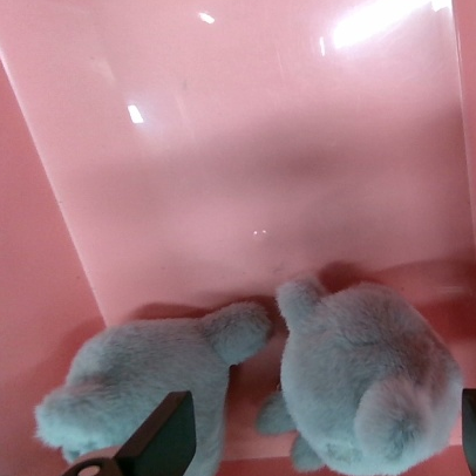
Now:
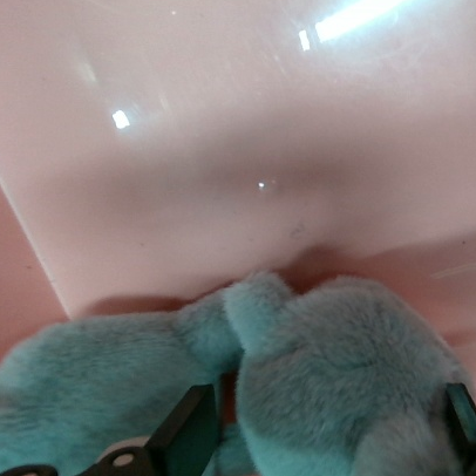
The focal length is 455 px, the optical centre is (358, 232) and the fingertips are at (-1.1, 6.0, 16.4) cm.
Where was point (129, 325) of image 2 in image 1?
[169, 328]
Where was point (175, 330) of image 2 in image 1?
[202, 332]
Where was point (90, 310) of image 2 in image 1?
[131, 316]
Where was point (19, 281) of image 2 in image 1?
[72, 290]
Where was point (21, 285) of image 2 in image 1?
[73, 293]
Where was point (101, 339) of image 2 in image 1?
[153, 338]
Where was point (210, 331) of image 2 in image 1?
[228, 334]
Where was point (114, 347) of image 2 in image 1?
[163, 344]
